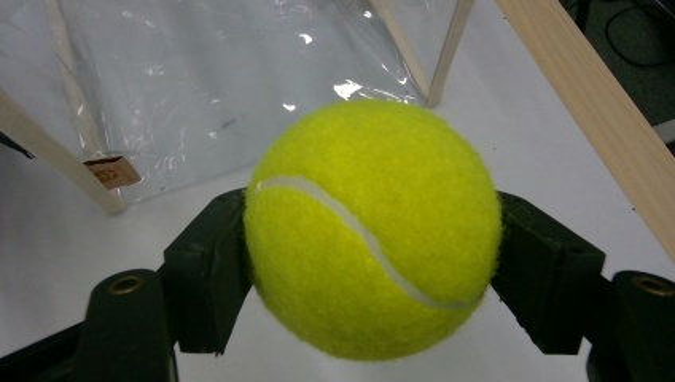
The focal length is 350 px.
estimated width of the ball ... 5.7 cm.
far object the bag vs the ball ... The bag.
